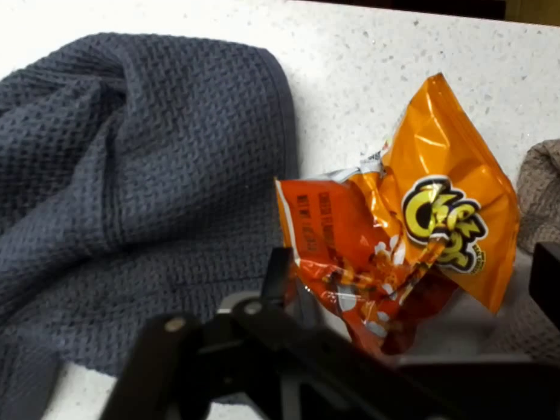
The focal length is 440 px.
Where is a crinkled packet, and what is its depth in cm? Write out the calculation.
Position in the image: (400, 224)
Edges: (311, 291), (500, 170)
Apparent size = √((500 − 311)² + (291 − 170)²) = 224 px
Actual size ≈ 10.2 cm
Distance = focal length × actual size / apparent size = 440 × 10.2 / 224 = 20.0 cm
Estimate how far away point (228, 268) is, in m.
0.23
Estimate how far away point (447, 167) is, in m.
0.18
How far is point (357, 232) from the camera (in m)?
0.20
